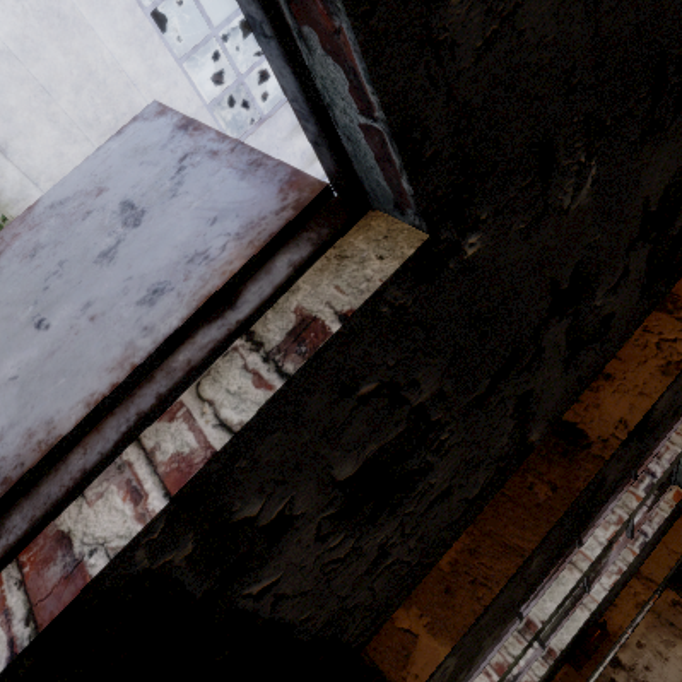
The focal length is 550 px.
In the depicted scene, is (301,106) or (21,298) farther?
(21,298)

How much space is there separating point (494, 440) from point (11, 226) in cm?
205

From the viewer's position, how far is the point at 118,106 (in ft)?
32.1

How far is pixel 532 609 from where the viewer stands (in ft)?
16.3

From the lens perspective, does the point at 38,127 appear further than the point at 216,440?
Yes

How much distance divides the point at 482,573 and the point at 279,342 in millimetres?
1620

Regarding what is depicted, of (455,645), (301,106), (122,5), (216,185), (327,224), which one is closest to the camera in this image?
(301,106)

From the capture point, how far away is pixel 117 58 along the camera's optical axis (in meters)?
9.32

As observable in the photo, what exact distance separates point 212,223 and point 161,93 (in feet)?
33.9

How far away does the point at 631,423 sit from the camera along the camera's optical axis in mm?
2503

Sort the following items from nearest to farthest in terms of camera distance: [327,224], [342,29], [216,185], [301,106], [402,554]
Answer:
[342,29], [301,106], [327,224], [216,185], [402,554]

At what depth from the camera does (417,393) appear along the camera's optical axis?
5.40ft

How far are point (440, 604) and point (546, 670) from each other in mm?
4979

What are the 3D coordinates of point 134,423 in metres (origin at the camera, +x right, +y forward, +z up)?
(-0.50, 1.29, -0.19)

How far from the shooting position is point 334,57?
98 centimetres

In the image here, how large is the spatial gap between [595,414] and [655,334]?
0.48 meters

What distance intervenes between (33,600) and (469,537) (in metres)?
1.80

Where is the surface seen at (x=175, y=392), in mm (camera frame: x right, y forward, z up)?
(-403, 1301, -118)

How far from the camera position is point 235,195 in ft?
5.08

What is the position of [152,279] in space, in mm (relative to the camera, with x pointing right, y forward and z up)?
(-532, 1483, 176)

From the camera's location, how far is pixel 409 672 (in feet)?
7.64

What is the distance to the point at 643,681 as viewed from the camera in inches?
457

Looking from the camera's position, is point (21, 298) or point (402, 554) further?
point (402, 554)
